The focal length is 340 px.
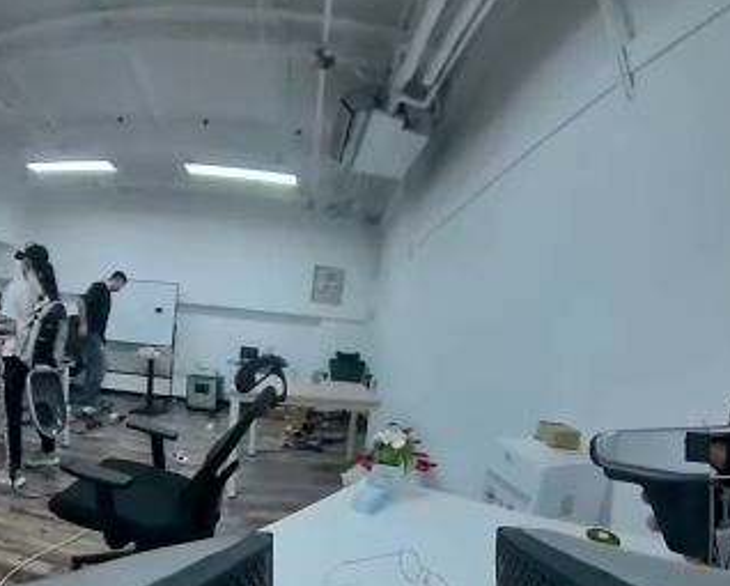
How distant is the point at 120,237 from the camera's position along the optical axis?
4.957m

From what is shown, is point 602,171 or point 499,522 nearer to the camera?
point 499,522

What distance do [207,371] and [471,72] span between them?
496.3cm

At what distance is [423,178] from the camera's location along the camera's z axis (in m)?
3.664

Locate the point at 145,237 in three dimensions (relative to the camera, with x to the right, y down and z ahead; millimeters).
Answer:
(-3379, -945, 5036)

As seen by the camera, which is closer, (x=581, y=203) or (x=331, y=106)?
(x=581, y=203)

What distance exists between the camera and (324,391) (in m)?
2.551

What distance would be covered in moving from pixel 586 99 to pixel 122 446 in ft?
13.943

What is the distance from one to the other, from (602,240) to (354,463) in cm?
286.4

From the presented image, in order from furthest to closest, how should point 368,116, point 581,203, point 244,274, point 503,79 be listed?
point 244,274 → point 368,116 → point 503,79 → point 581,203

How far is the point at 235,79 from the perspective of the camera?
3.322 m

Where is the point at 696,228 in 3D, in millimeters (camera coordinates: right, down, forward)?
(912, -224, 745)

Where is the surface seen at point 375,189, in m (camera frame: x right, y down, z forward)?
(0.135, -1.462, 4.912)

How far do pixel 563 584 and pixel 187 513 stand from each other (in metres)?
1.331

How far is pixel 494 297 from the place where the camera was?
1857 millimetres

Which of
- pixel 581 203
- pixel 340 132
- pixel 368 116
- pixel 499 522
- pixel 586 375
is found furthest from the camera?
pixel 340 132

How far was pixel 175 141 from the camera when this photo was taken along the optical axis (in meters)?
4.216

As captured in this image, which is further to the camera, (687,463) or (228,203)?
(228,203)

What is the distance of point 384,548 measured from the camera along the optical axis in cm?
50.6

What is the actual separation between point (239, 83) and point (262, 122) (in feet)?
2.200

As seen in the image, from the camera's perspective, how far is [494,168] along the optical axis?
2079 millimetres

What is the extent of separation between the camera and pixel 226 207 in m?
5.344

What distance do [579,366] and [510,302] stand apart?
612mm
